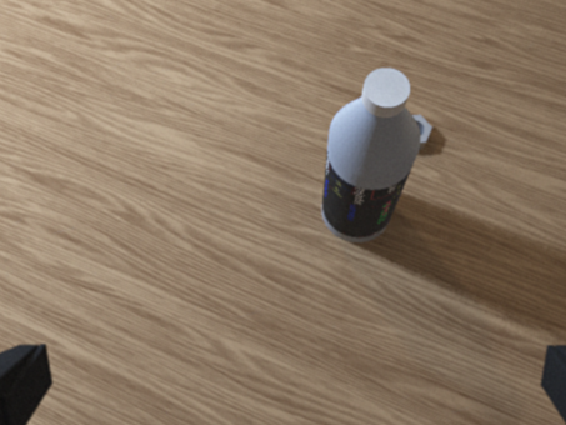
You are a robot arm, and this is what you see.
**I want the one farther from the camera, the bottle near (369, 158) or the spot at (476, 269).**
The spot at (476, 269)

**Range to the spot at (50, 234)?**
582 millimeters

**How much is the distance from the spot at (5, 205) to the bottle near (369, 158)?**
391 millimeters

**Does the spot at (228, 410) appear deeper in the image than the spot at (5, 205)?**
No

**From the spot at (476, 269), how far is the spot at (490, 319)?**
49 millimeters

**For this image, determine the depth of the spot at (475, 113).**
619 millimeters

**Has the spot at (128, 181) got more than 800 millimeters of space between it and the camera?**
No

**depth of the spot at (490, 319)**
540 millimeters

